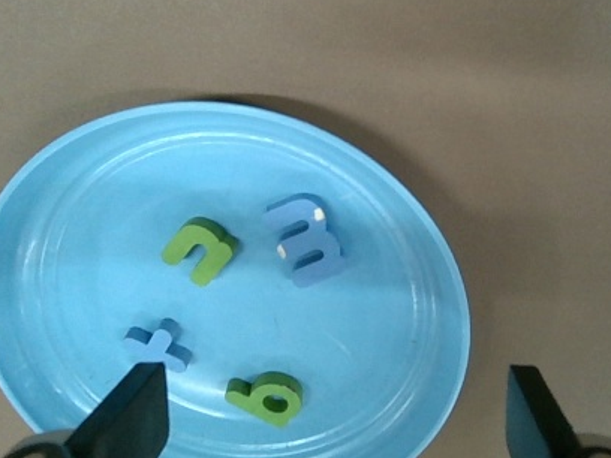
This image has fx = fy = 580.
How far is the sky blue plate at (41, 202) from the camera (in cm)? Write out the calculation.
Actual size ≈ 19.6 cm
Opposite edges: (17, 174), (430, 442)
Apparent size = √((430 - 17)² + (442 - 174)²) = 492 px
Depth = focal length · actual size / apparent size = 580 · 19.6 / 492 = 23.1 cm
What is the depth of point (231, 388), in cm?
26.2
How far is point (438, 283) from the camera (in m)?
0.23
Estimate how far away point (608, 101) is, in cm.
22.3
